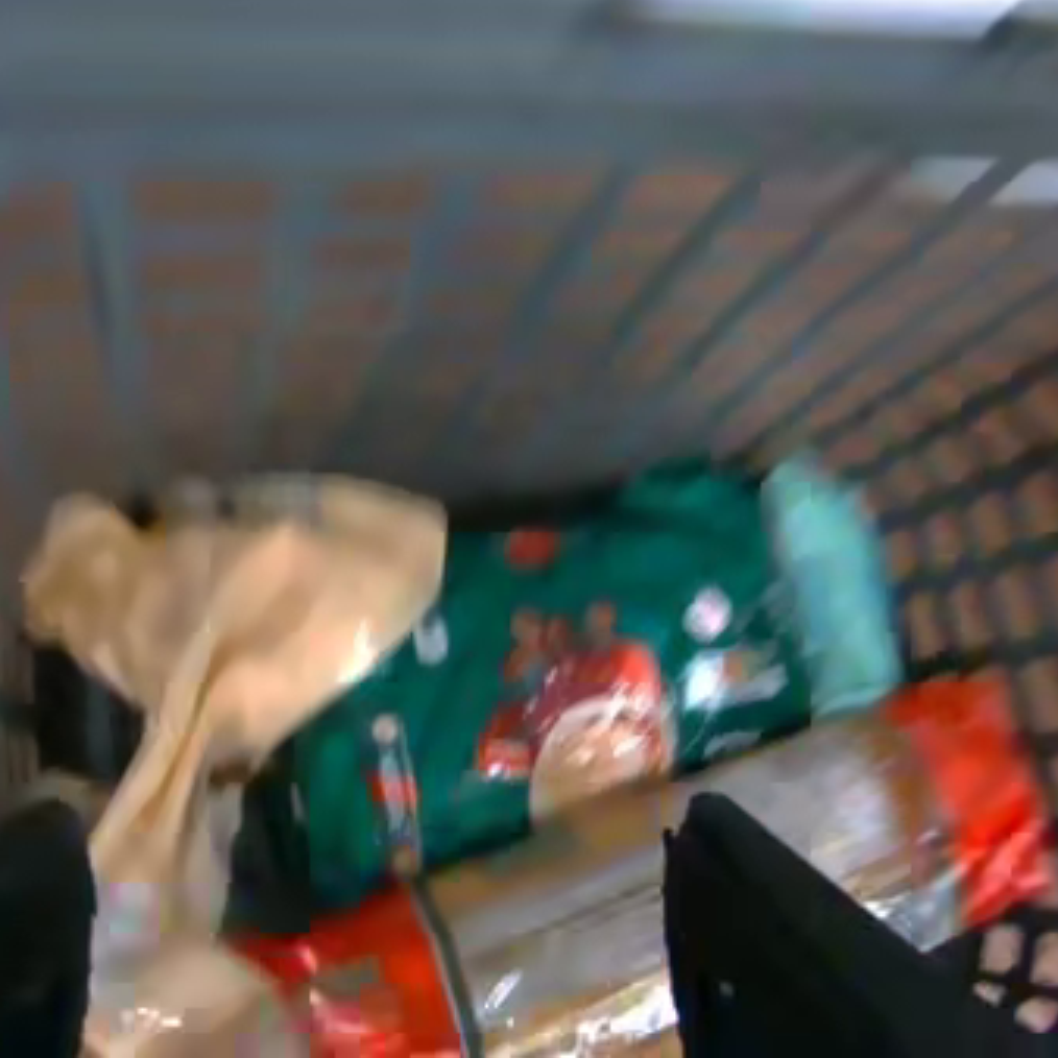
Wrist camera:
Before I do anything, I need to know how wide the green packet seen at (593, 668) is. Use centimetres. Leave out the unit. 9.2
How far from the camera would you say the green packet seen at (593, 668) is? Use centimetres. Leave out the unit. 32.7
